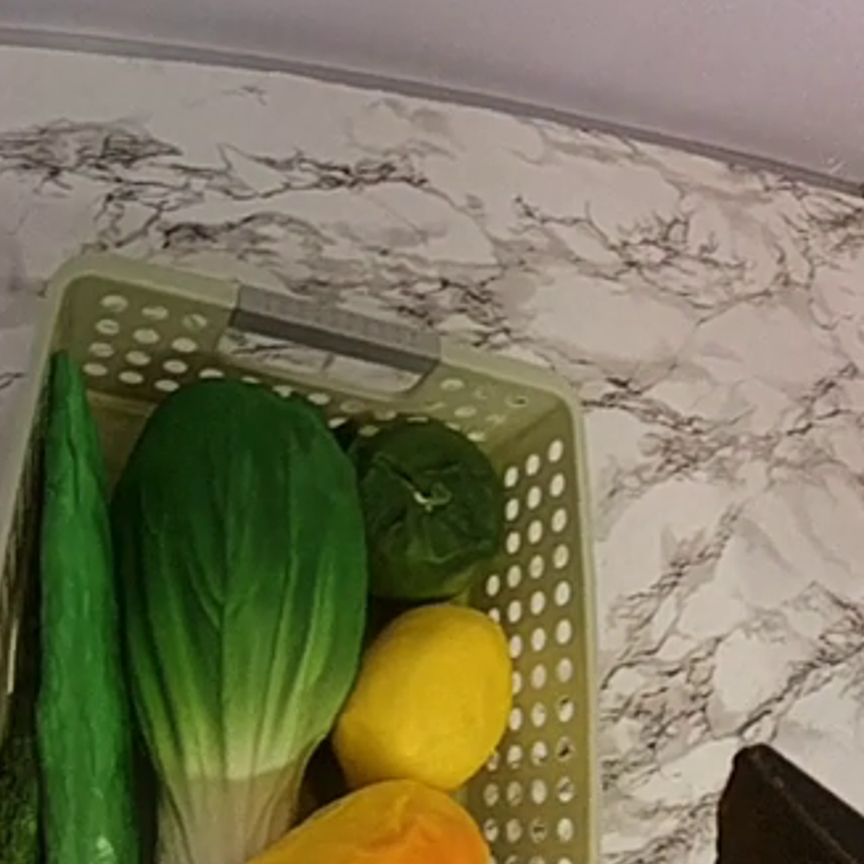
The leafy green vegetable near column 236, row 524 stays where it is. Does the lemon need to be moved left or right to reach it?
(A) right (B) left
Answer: (B) left
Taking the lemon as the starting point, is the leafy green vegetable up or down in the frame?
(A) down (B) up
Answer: (B) up
